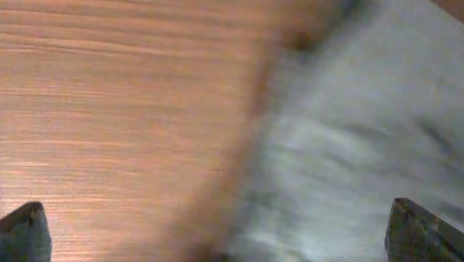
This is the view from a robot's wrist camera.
Laterally, the grey cloth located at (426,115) lies away from the gripper tips by 110 millimetres to the right.
Looking through the camera, the grey cloth is about 231 millimetres away.
